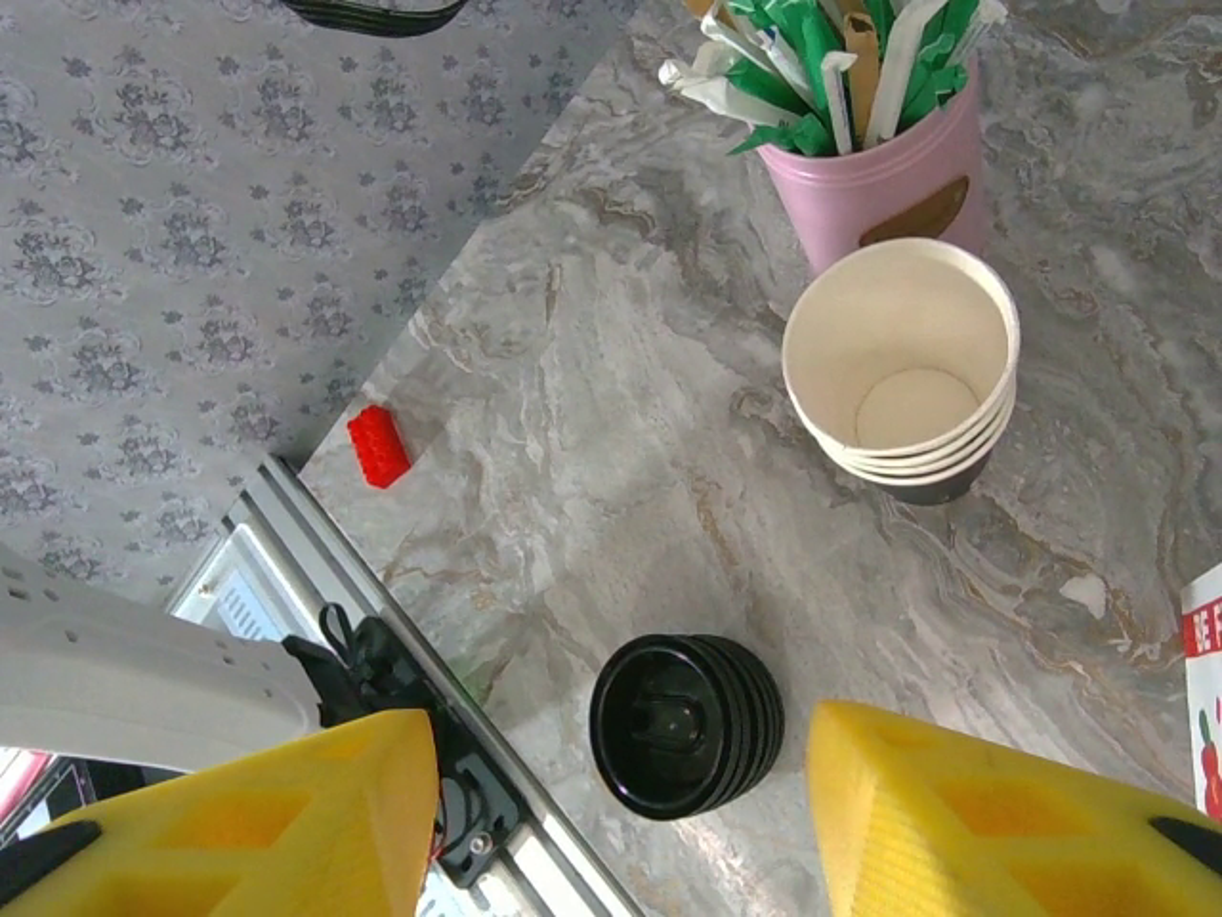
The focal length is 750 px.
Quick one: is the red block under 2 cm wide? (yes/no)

No

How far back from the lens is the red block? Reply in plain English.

The camera is 59.4 cm from the red block.

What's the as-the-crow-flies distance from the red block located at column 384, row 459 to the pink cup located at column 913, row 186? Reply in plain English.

Close to 42.6 cm.

